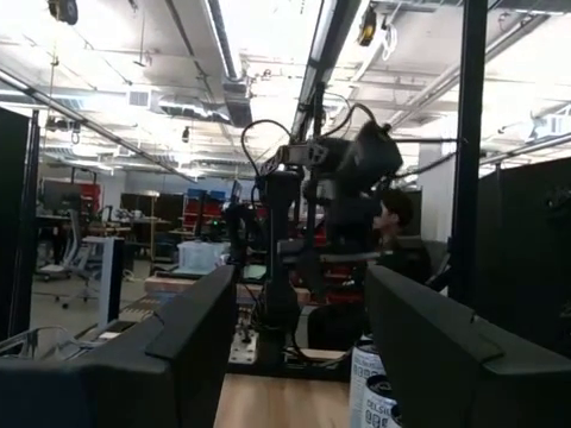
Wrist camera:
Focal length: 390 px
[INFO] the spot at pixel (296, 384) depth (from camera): 0.72 metres
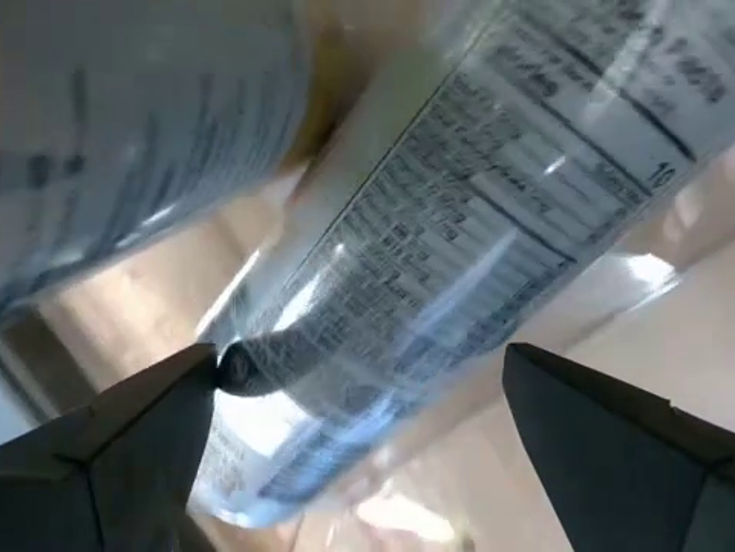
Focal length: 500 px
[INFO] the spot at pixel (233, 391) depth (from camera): 0.10 metres
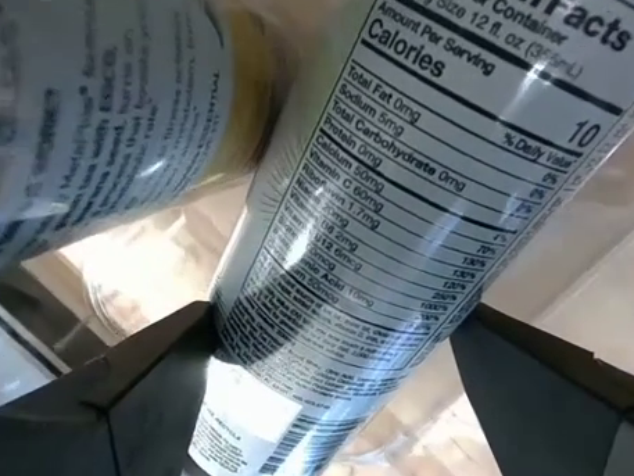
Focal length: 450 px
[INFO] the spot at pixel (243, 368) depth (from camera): 0.10 metres
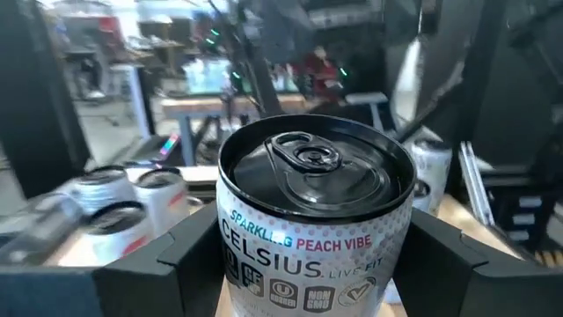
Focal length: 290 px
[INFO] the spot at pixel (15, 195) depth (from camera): 2.35 metres
